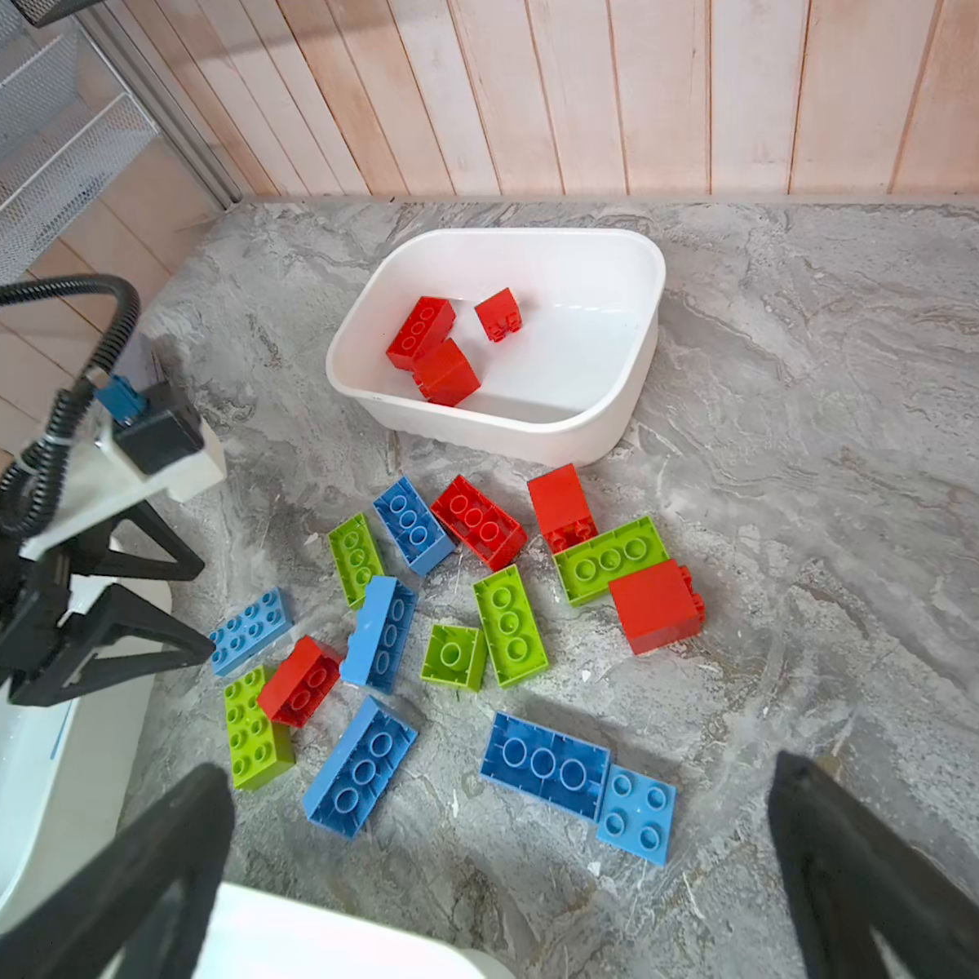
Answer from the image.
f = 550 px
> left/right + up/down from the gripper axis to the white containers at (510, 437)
1.5 cm right / 5.0 cm down
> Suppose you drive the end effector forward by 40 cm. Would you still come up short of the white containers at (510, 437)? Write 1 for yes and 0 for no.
0
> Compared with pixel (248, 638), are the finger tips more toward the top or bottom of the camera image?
bottom
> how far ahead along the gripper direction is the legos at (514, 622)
approx. 20.1 cm
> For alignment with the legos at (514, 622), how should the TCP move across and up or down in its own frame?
1.6 cm right / 13.7 cm down
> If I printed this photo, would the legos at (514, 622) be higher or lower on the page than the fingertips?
higher
